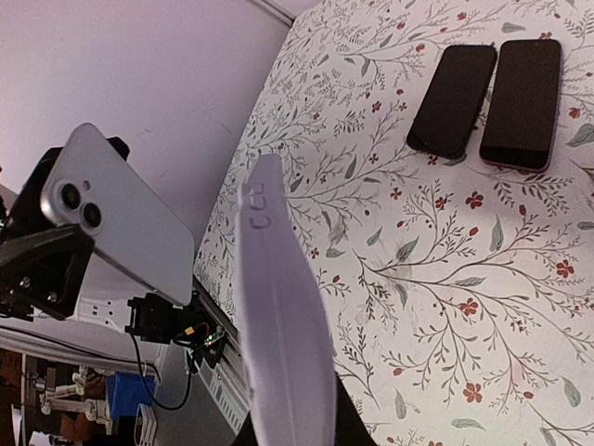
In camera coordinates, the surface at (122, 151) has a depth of 0.189 m.
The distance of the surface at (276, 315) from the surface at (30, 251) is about 0.156 m.
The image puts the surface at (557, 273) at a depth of 0.184 m.
